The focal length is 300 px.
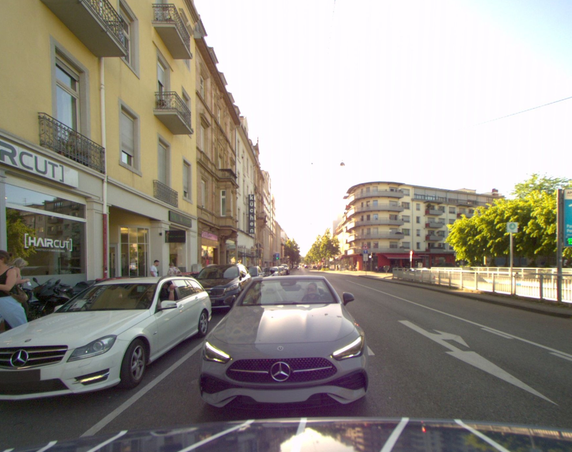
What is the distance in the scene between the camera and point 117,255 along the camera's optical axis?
13.7 meters

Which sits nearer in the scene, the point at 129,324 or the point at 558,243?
the point at 129,324

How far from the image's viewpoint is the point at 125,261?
52.6 feet

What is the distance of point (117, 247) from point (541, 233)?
97.3 feet

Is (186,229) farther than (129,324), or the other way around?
(186,229)

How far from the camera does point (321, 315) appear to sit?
13.2 feet

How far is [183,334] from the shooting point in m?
5.56

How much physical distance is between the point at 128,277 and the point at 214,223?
996 cm

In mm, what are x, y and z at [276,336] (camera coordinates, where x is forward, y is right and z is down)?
(3159, -100, 1206)

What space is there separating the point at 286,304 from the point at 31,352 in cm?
390

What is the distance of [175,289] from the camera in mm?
5986

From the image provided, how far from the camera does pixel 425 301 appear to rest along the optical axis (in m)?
12.6

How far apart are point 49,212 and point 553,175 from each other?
58.1 meters

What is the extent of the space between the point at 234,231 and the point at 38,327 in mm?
21421

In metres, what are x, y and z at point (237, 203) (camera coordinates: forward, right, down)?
(31.60, -4.82, -2.13)

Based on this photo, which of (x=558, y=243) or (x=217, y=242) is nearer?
(x=558, y=243)

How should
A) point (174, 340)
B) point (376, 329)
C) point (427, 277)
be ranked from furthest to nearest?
point (427, 277)
point (376, 329)
point (174, 340)

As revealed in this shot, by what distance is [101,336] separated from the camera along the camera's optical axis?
3.85m

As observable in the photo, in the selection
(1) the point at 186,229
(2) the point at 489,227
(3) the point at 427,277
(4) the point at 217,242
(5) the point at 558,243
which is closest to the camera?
(5) the point at 558,243

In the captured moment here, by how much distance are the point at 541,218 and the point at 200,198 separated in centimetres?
2656

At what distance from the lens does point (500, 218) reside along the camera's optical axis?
90.1 ft

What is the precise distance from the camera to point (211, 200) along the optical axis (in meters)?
22.9

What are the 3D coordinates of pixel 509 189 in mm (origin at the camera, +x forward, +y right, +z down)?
(43684, 33303, -5306)
